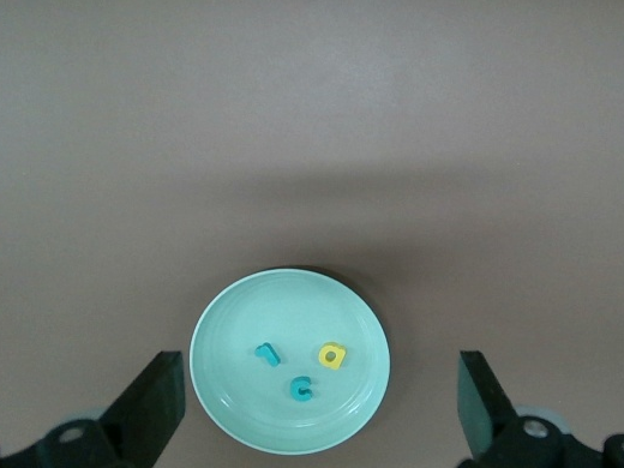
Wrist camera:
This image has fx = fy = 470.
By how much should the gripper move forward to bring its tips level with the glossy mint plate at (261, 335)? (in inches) 11.9in
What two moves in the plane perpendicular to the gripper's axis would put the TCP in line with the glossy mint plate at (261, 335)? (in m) left 0.083m, then down 0.119m
